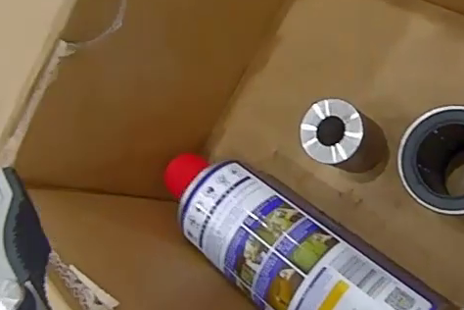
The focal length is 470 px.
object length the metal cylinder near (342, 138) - 5.7 cm
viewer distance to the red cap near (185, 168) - 32.4 cm
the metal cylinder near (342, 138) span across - 3.6 cm
